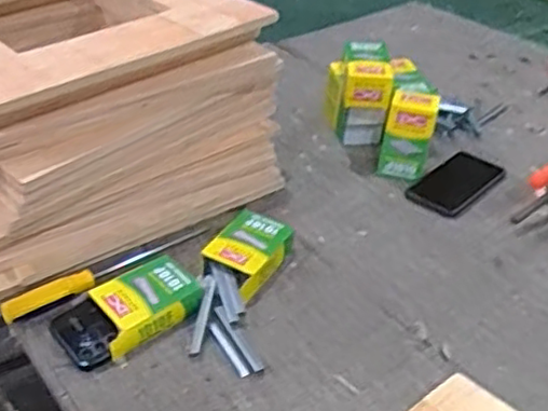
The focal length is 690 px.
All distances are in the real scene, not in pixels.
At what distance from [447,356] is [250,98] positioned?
415 mm

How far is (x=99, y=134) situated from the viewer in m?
0.769

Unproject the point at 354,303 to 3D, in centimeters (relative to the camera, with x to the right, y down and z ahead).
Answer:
(9.1, 11.4, 82.5)

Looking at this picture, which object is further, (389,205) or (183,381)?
(389,205)

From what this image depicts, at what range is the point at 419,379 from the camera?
2.424 ft

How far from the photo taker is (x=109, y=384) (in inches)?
27.46

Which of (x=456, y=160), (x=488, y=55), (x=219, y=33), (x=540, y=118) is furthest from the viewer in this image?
(x=488, y=55)

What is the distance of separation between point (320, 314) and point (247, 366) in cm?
12.3

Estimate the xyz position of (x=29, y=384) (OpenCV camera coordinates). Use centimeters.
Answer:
(-47.6, 35.1, 129.2)

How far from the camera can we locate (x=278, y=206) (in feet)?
3.191

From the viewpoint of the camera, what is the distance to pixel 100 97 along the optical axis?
30.66 inches

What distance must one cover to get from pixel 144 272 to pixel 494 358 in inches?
15.56

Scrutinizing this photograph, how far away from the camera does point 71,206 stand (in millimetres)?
783

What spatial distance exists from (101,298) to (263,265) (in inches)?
7.67

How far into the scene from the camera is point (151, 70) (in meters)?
0.811

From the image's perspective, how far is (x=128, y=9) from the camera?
3.350ft

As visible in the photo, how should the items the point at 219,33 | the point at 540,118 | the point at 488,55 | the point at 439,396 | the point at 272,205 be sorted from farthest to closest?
the point at 488,55 > the point at 540,118 > the point at 272,205 > the point at 219,33 > the point at 439,396

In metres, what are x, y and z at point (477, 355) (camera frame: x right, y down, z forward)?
(0.215, 0.161, 0.782)

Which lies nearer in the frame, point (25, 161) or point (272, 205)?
point (25, 161)

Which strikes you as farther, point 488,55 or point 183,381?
point 488,55

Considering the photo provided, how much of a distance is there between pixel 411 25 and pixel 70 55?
3.065ft

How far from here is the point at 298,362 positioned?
743 mm

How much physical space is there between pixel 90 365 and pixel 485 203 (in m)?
0.597
